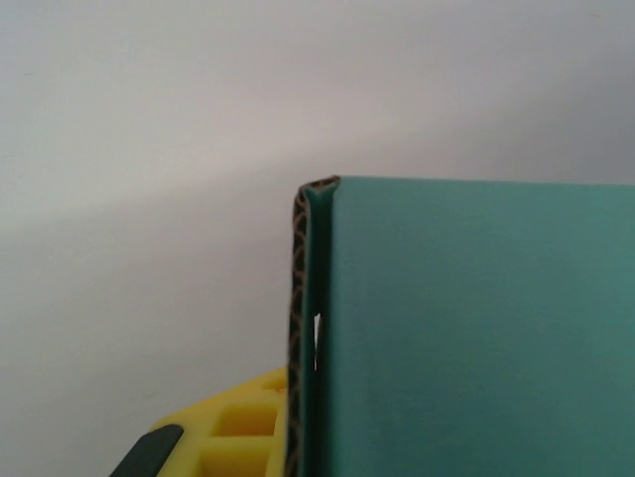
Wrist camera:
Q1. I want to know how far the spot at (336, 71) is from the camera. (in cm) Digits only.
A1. 23.7

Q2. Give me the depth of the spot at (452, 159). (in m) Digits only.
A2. 0.196

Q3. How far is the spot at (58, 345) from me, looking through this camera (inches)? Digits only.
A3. 5.4

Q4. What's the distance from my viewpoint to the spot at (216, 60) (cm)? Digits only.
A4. 24.1

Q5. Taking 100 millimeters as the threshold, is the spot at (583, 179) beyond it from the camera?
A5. yes

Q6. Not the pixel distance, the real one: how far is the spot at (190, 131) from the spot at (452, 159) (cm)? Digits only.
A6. 13.5

